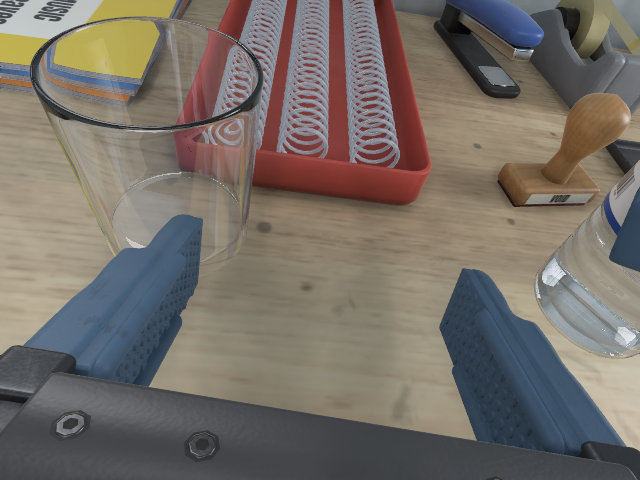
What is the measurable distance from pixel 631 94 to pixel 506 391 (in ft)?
1.235

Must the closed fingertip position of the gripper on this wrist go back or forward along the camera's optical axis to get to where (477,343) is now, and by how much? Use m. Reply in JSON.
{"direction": "back", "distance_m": 0.025}

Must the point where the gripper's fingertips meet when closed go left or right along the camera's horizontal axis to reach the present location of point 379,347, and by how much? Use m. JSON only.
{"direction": "right", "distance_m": 0.025}

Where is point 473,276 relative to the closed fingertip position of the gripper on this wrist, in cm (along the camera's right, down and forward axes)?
(5.1, 0.0, -0.9)

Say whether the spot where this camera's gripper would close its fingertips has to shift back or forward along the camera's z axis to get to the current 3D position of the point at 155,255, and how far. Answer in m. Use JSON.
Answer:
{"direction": "back", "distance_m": 0.039}

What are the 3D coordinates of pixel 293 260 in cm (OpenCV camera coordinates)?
(-1.4, 1.1, 21.8)

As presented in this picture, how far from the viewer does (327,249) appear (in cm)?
22.6

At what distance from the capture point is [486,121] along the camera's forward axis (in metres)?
0.343

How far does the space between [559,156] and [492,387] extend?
20.7cm

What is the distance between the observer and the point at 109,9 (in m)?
0.338

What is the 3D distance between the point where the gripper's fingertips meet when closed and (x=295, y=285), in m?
0.058

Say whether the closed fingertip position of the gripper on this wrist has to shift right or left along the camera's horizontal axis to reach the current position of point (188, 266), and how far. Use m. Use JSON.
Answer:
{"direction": "left", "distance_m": 0.047}

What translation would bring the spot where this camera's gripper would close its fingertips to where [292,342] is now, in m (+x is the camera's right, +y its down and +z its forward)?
(-0.016, 0.034, 0.035)

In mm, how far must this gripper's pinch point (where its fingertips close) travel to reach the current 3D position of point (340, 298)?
57

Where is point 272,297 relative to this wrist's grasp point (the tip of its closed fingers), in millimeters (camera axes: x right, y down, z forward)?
(-26, 15, 48)

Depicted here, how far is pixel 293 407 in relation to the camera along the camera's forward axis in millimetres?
169

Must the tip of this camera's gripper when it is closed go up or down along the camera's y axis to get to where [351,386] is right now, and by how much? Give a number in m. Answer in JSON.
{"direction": "down", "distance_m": 0.051}

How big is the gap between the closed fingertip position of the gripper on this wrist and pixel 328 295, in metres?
0.056

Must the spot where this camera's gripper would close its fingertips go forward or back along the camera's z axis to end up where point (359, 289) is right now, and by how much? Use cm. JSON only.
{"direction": "forward", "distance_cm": 5.9}

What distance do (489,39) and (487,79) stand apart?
0.122 ft
